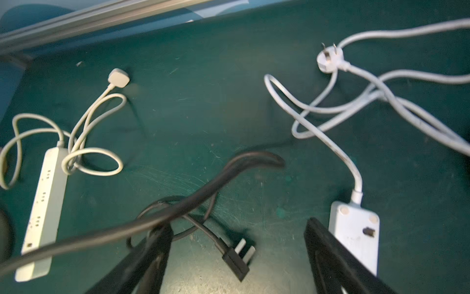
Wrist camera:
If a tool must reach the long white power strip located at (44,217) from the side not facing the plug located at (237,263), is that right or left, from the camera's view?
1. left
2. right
1. left
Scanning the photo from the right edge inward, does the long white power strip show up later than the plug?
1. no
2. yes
2. yes
